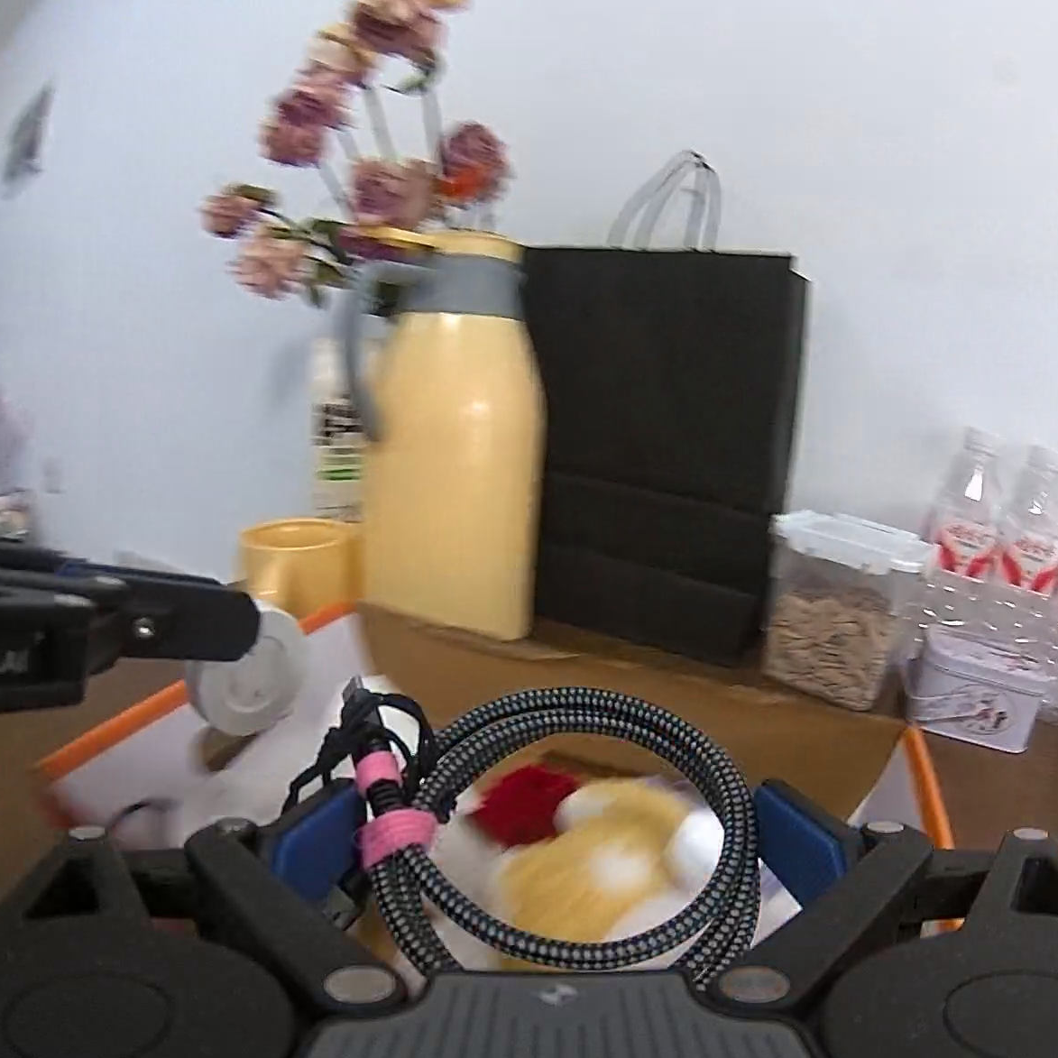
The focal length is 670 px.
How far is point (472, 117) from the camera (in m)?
0.588
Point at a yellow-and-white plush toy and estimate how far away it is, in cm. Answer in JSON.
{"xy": [605, 868], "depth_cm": 19.5}
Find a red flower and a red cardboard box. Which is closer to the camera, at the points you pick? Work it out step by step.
Red flower: pixel (529, 791), depth ≈ 28.0 cm
Red cardboard box: pixel (109, 732), depth ≈ 22.9 cm
Compare the depths: 22.9 < 28.0
Closer: red cardboard box
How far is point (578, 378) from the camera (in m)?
0.535
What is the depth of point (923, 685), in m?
0.448
